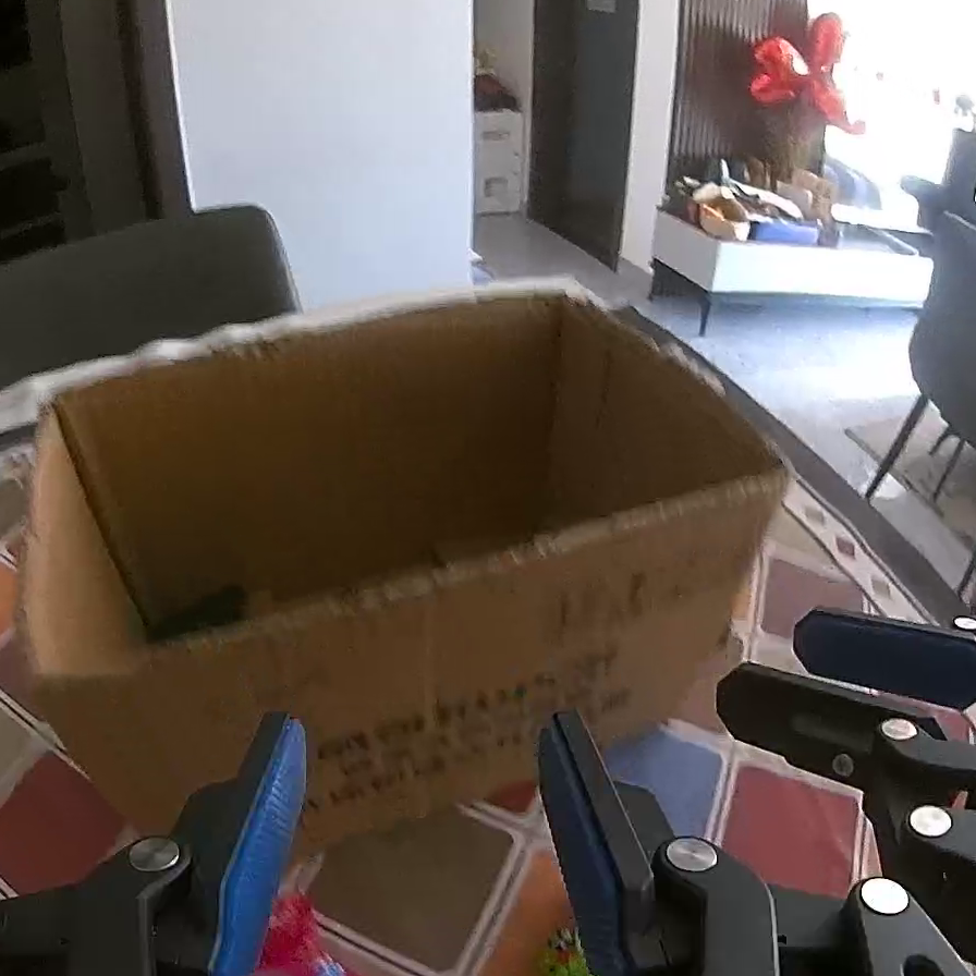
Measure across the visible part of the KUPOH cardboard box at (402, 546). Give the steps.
Real size ~ 19.8 cm
Edges: (351, 311), (457, 800)
Size in the image = sqrt((457 - 351)**2 + (800 - 311)**2) = 500 px
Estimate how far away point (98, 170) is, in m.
1.167
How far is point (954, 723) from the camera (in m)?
0.274
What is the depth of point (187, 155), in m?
1.059
